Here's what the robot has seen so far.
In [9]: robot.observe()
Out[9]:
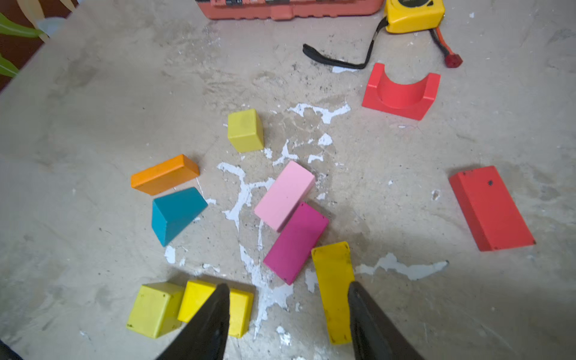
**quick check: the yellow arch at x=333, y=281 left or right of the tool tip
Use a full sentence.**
In the photo, the yellow arch at x=333, y=281 is found to the right of the gripper.

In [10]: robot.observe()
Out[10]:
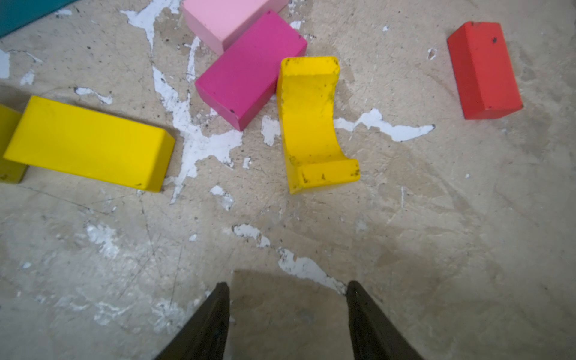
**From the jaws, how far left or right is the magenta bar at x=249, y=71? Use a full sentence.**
With respect to the gripper tips, the lateral displacement of the magenta bar at x=249, y=71 is 1.8 cm left.

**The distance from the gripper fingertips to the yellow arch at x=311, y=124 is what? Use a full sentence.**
The yellow arch at x=311, y=124 lies roughly 8.1 cm from the fingertips.

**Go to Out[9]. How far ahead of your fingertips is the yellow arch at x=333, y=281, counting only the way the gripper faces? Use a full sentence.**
The gripper's remaining advance to be level with the yellow arch at x=333, y=281 is 4.2 cm.

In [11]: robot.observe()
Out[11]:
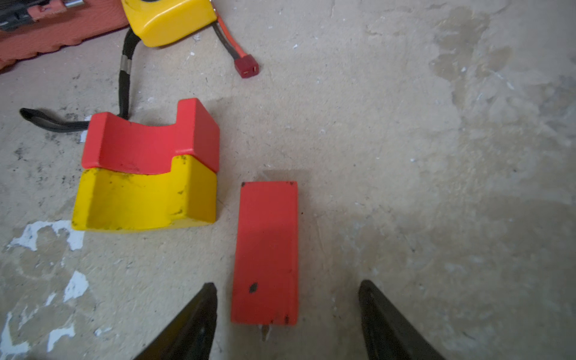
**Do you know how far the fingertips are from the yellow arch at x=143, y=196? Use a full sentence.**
Distance from the claw tips to the yellow arch at x=143, y=196 is estimated at 9.0 cm.

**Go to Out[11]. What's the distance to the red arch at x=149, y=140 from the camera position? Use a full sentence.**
The estimated depth of the red arch at x=149, y=140 from the camera is 12.0 cm.

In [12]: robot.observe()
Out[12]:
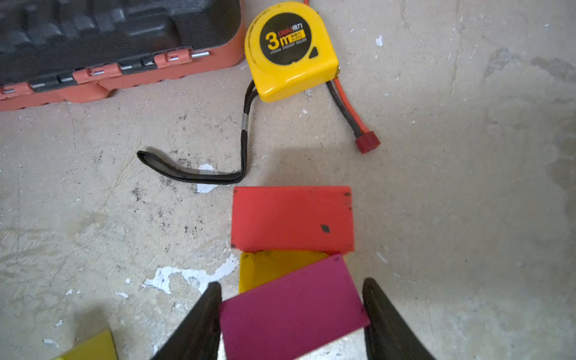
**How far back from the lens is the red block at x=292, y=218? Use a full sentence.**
Relative to the camera, the red block at x=292, y=218 sits at a depth of 9.8 cm.

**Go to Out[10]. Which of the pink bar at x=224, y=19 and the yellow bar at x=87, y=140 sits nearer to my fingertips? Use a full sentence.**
Between the pink bar at x=224, y=19 and the yellow bar at x=87, y=140, the closer to the fingers is the yellow bar.

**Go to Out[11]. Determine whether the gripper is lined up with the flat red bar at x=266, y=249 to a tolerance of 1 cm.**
No

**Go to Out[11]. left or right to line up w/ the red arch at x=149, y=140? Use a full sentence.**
To grasp the red arch at x=149, y=140, the jaws have to slide left.

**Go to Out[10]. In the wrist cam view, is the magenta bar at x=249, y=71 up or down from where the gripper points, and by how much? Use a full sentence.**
According to the wrist camera, the magenta bar at x=249, y=71 sits relative to the claw's center line at 8.7 cm up.

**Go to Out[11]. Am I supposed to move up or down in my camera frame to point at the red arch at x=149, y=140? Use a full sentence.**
In the wrist camera image, pointing straight at the red arch at x=149, y=140 requires the gripper to move up.

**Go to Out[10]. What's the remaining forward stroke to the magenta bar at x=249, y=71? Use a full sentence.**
Looking down the gripper's axis, the fingertips are behind the magenta bar at x=249, y=71 by 5.8 cm.

